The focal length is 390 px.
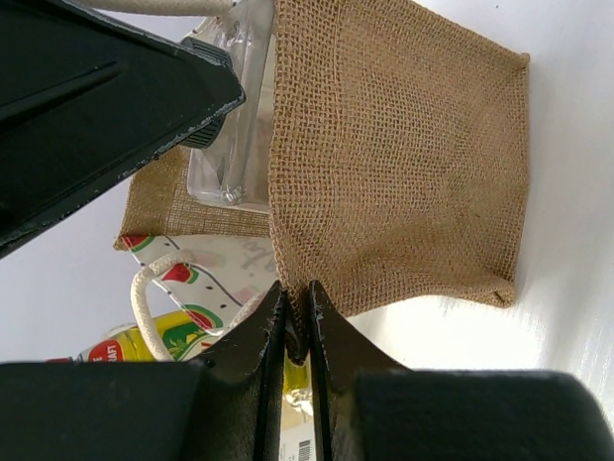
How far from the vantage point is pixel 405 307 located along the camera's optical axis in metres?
0.263

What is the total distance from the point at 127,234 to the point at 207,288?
86 mm

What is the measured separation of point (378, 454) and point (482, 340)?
0.706ft

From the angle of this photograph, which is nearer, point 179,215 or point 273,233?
point 273,233

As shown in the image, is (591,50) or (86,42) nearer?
(86,42)

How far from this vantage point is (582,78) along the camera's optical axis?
192mm

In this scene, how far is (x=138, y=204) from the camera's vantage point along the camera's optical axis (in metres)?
0.269

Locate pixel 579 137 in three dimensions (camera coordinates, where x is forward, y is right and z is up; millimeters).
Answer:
(191, 135, 46)

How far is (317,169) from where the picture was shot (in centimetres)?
13.5

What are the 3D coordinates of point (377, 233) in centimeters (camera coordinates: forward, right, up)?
(15.5, 2.8, -0.1)

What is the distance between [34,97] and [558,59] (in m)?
0.234

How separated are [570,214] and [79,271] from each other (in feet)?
1.922

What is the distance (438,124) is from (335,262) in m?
0.080

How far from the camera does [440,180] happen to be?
0.175m

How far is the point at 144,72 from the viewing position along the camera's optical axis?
0.101 metres

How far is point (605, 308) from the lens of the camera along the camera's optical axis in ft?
0.572

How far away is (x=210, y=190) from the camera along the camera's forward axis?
13.9 centimetres

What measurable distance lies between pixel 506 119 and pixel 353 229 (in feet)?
0.379

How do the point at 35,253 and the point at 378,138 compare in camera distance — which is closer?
the point at 378,138

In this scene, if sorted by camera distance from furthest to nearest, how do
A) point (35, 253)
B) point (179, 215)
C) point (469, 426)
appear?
point (35, 253)
point (179, 215)
point (469, 426)

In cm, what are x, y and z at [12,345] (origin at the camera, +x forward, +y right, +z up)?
(52.5, -40.4, -15.7)

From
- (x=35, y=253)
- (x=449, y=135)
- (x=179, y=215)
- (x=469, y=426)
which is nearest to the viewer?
(x=469, y=426)

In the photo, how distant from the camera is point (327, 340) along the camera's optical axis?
8.8 centimetres
